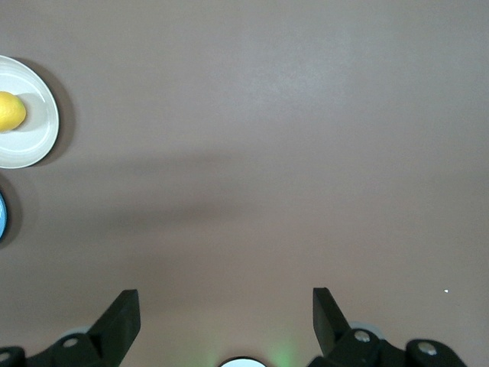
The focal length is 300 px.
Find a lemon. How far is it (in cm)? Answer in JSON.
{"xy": [12, 108], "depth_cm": 51.0}
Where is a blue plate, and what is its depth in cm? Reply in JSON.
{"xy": [2, 202], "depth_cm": 58.0}
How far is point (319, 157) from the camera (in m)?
0.59
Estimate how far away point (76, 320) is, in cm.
66.6
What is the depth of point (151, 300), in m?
0.66
